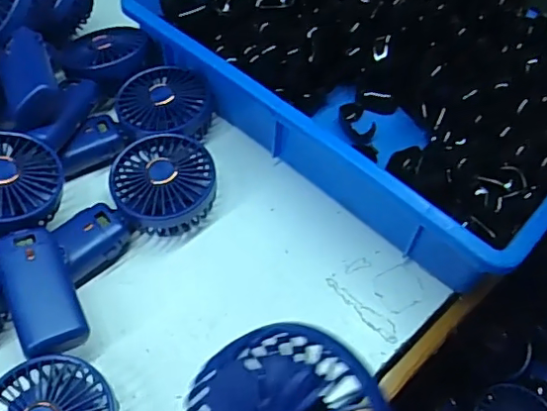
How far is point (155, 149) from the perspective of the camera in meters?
0.486

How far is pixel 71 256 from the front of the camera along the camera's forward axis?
0.424 metres

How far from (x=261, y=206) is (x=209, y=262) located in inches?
2.86

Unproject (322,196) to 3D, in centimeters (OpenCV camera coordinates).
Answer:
(4.5, -0.8, 50.9)

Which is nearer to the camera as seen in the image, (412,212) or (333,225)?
(412,212)

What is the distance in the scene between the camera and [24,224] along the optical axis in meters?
0.408

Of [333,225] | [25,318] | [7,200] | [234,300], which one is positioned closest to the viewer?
[25,318]

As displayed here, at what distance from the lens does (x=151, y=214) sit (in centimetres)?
45.2

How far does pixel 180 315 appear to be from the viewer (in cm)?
43.0

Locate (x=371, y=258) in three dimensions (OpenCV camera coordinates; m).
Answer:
(0.082, 0.045, 0.471)

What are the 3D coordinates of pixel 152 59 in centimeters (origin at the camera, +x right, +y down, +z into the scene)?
(-12.2, -14.7, 55.5)

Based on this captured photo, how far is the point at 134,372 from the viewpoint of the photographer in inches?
15.76

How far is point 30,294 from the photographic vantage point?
375 millimetres

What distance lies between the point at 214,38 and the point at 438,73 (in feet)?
0.747

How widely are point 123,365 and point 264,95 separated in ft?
0.796

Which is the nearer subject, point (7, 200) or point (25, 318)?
point (25, 318)

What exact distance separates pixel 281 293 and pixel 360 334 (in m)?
0.070

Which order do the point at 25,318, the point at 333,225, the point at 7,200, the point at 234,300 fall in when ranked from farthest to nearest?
the point at 333,225 → the point at 234,300 → the point at 7,200 → the point at 25,318

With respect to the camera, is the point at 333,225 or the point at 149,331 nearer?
the point at 149,331

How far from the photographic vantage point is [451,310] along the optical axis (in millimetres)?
464

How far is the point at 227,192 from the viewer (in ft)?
1.647

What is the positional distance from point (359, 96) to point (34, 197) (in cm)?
33.3

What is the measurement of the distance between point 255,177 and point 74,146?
0.539ft
